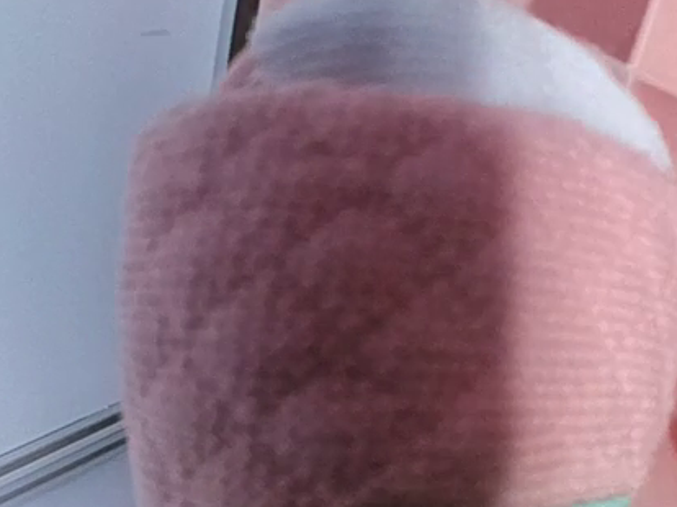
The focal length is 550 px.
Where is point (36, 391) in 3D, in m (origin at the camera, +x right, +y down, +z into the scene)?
(-0.233, 0.103, 0.371)

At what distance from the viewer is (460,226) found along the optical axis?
5.0cm

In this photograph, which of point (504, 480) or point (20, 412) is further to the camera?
point (20, 412)

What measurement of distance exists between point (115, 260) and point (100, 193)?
56mm

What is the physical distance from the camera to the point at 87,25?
0.927 feet

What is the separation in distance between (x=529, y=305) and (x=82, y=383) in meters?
0.431

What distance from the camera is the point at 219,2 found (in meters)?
0.338

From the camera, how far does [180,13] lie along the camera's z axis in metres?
0.323

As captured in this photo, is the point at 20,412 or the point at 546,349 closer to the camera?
the point at 546,349

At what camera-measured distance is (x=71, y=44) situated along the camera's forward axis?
0.924ft

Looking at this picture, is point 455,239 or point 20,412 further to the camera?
point 20,412

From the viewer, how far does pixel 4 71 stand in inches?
10.17

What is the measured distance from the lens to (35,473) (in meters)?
0.377

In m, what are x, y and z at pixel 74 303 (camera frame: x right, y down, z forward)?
(-0.191, 0.034, 0.367)

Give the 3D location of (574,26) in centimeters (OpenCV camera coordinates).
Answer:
(8.6, -8.5, 17.9)

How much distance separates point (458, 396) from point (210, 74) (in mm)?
359

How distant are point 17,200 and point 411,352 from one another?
32.7cm

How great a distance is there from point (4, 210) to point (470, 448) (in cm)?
33.4

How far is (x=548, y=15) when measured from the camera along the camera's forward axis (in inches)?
7.27

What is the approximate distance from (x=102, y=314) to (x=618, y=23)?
379 mm

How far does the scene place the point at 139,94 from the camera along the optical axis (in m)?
0.332
